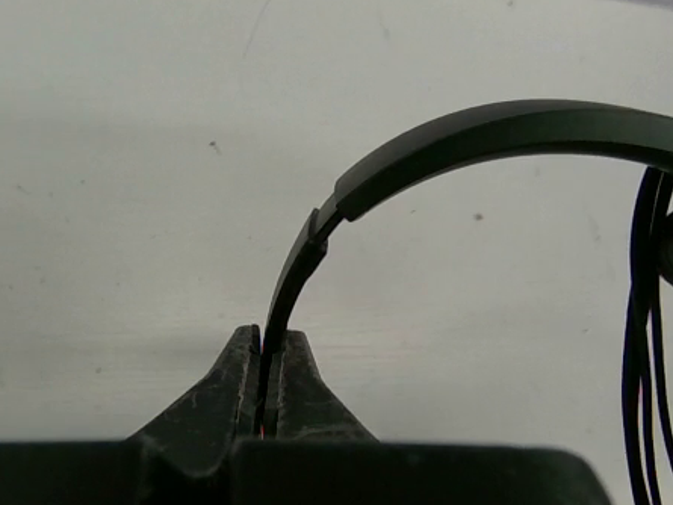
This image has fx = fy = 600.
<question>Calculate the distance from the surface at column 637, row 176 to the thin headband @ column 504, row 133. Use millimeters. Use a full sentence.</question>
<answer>distance from the surface at column 637, row 176 to the thin headband @ column 504, row 133 is roughly 477 mm</answer>
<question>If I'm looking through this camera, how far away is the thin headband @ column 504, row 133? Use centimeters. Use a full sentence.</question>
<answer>The thin headband @ column 504, row 133 has a depth from the camera of 10.8 cm.</answer>
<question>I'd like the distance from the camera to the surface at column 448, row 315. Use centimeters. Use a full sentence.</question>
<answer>From the lens, the surface at column 448, row 315 is about 42.9 cm away.</answer>
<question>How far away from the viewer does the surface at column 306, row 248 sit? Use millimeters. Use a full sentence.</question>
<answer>The distance from the camera to the surface at column 306, row 248 is 121 mm.</answer>
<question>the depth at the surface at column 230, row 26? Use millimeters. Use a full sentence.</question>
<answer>The depth of the surface at column 230, row 26 is 423 mm.</answer>
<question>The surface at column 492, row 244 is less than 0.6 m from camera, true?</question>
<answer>yes</answer>
